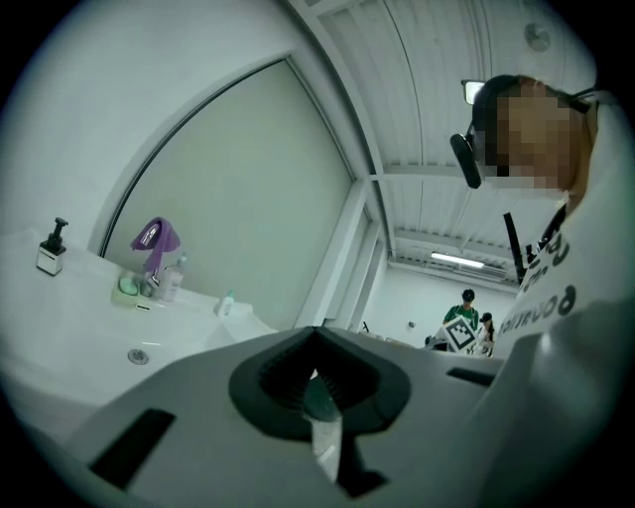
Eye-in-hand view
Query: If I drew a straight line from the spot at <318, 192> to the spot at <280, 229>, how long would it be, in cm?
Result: Looks like 54.4 cm.
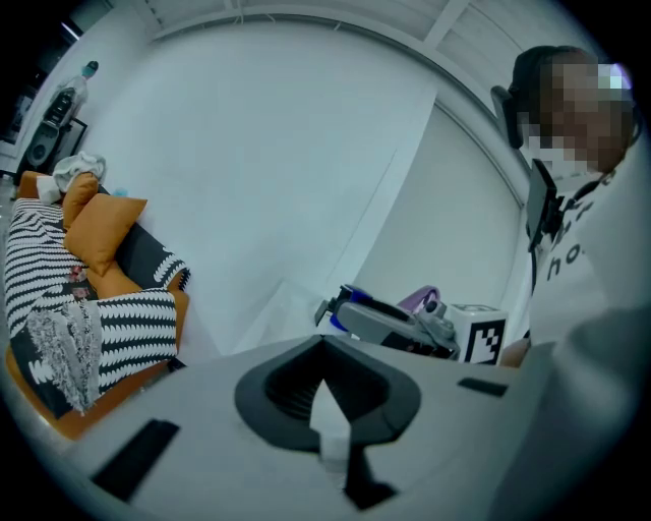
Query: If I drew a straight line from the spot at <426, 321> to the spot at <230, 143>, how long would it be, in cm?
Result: Looks like 83.5 cm.
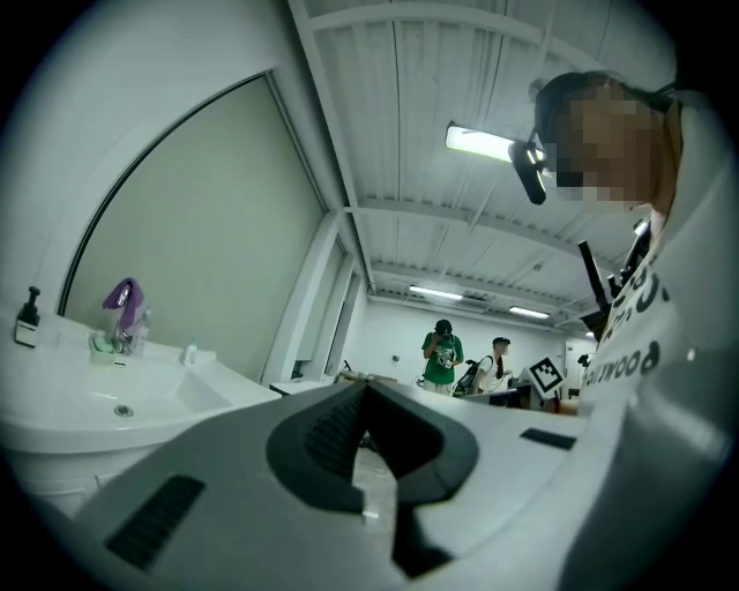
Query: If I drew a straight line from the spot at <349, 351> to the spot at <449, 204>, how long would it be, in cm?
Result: Looks like 303.5 cm.
